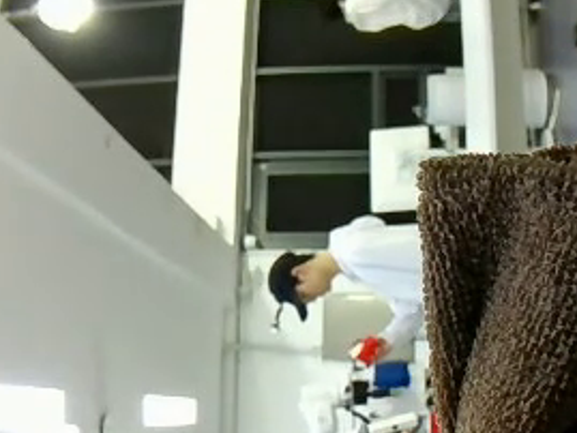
The estimated depth of the spot at pixel (69, 161) from the camera is 11 ft.
The estimated depth of the spot at pixel (277, 63) from the camera is 19 ft.
The estimated depth of the spot at pixel (89, 260) from the camera is 12 ft.
The estimated depth of the spot at pixel (56, 114) from the camera is 11 ft.
The spot at pixel (457, 382) lies at a distance from the spot at pixel (277, 63) of about 19 ft.
